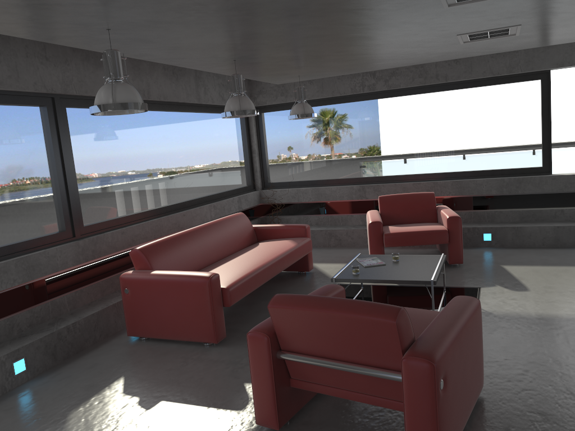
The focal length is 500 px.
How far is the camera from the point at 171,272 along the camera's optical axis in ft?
15.2

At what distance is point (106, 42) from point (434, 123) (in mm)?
5494

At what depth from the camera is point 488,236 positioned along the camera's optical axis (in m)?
7.27

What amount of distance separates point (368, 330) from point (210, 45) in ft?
9.22

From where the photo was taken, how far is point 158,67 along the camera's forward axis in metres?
6.40

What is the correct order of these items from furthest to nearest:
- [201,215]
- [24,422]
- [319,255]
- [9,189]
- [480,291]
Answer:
[319,255]
[201,215]
[480,291]
[9,189]
[24,422]

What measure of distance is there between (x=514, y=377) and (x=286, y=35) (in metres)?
3.13

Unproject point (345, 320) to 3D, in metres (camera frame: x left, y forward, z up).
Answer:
(-0.31, 2.65, -0.56)

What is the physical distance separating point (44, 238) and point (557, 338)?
4697mm

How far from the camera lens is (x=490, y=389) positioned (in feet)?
11.0

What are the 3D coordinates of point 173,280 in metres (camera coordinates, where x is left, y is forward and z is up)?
(1.04, 4.54, -0.60)

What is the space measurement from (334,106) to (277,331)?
6.06m

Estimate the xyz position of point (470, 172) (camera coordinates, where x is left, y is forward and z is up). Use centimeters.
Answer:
(-283, 771, 67)

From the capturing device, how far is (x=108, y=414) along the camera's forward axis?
3.49m

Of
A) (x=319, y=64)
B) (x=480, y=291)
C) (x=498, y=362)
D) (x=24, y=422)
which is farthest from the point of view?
(x=319, y=64)

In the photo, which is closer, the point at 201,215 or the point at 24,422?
the point at 24,422

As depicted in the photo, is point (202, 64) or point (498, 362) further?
point (202, 64)

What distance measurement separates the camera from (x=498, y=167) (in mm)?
7593

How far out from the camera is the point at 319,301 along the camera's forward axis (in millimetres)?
2778

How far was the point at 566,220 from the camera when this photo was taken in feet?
23.6

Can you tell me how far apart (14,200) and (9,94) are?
3.16 feet

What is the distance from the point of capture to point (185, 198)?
7.13 m

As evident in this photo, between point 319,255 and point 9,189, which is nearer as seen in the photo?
point 9,189
